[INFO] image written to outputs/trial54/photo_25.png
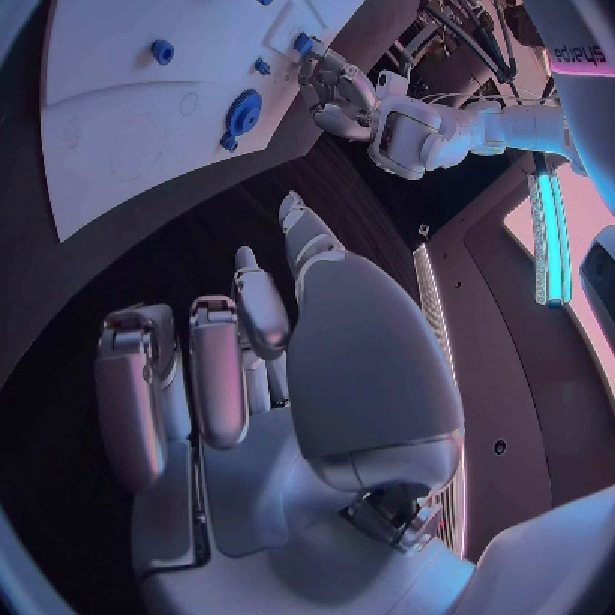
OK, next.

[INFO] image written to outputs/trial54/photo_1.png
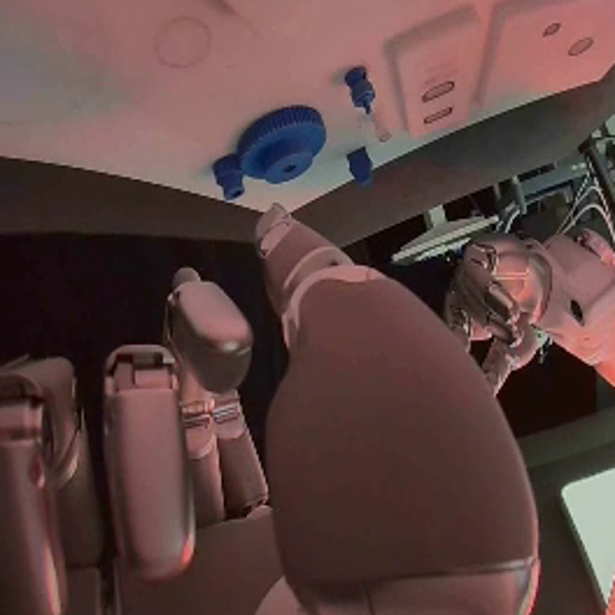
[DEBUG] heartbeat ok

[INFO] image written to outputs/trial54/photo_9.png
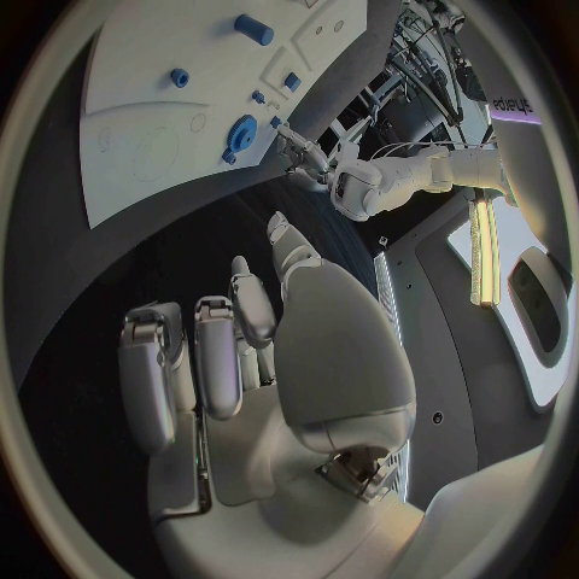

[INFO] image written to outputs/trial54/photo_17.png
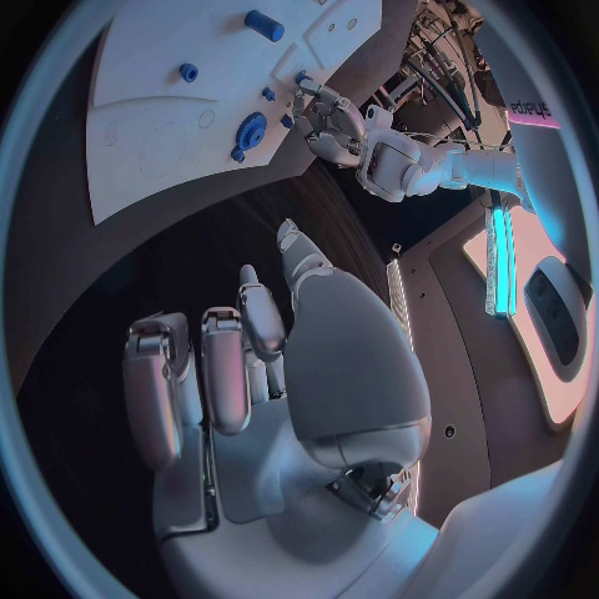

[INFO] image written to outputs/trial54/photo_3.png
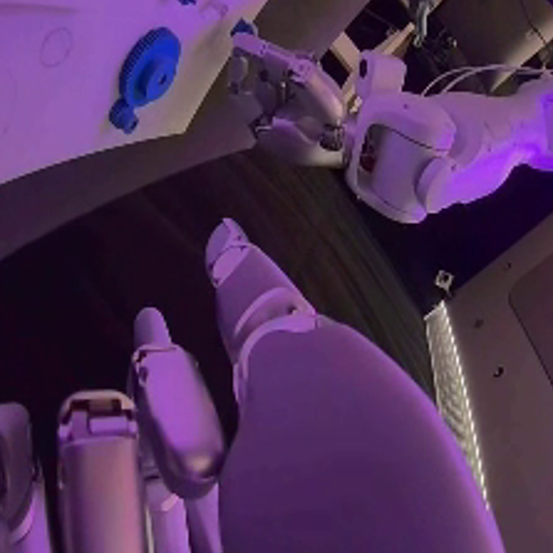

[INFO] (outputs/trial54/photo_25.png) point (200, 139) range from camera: 0.19 meters
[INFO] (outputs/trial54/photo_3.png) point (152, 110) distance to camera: 0.33 meters
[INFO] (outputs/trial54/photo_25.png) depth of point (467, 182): 2.02 meters
